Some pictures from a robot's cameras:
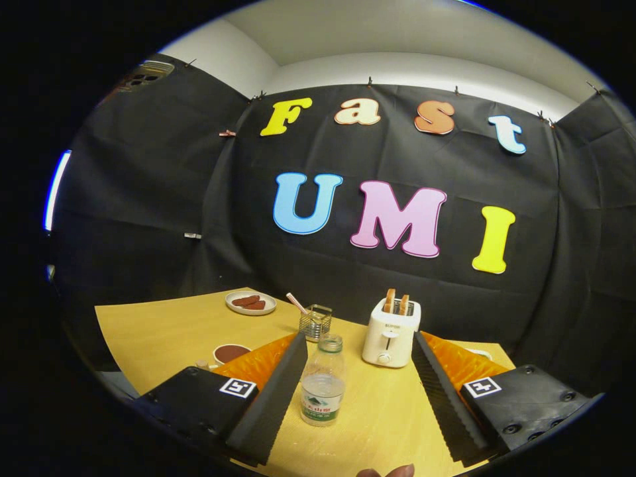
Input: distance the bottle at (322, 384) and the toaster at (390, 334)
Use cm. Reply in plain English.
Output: A string stretched from the bottle at (322, 384) to the toaster at (390, 334) would measure 26.0 centimeters.
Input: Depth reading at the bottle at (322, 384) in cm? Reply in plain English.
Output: The depth at the bottle at (322, 384) is 22.1 centimeters.
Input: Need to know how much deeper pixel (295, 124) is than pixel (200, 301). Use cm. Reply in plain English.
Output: The distance from the camera to pixel (295, 124) exceeds that to pixel (200, 301) by 31.1 centimeters.
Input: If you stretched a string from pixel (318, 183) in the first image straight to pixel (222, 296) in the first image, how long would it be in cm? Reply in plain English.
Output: In the real scene, pixel (318, 183) in the first image and pixel (222, 296) in the first image are separated by 70.4 centimeters, point to point.
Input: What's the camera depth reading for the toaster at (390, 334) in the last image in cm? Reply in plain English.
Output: The distance between the camera and the toaster at (390, 334) in the last image comes out to 42.3 centimeters.
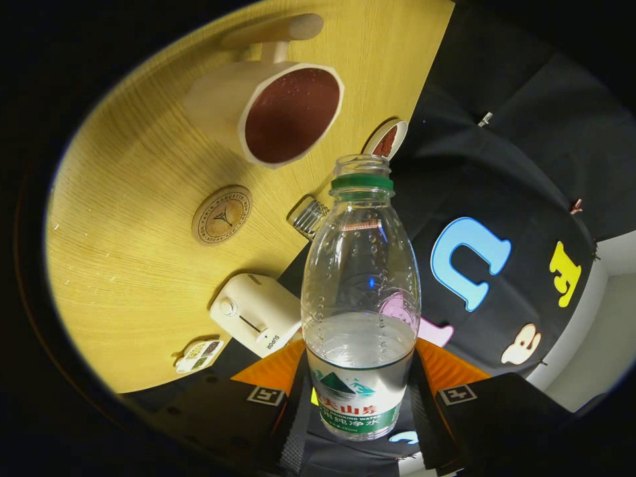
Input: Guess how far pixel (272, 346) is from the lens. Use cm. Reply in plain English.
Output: Relative to the camera, pixel (272, 346) sits at a depth of 34.5 centimeters.
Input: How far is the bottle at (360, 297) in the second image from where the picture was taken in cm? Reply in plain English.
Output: The distance between the camera and the bottle at (360, 297) in the second image comes out to 8.9 centimeters.
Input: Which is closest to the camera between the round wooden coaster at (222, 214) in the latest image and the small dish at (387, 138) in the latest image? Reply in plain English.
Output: Depth-wise, of the round wooden coaster at (222, 214) in the latest image and the small dish at (387, 138) in the latest image, the nearer is the round wooden coaster.
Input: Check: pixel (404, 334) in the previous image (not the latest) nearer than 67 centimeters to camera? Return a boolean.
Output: True
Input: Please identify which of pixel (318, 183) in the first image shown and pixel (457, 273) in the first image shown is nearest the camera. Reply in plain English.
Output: Of pixel (318, 183) in the first image shown and pixel (457, 273) in the first image shown, the shallower in depth is pixel (457, 273) in the first image shown.
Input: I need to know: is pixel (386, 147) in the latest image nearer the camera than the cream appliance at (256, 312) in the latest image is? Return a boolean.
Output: False
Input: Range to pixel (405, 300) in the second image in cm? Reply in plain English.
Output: From the lens, pixel (405, 300) in the second image is about 8.9 centimeters away.
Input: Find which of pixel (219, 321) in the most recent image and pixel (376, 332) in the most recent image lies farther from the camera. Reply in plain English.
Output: Of pixel (219, 321) in the most recent image and pixel (376, 332) in the most recent image, the more remote from the camera is pixel (219, 321) in the most recent image.
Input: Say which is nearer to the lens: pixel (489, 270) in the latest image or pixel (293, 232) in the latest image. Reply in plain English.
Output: Looking at pixel (489, 270) in the latest image and pixel (293, 232) in the latest image, the camera sits closer to pixel (293, 232) in the latest image.
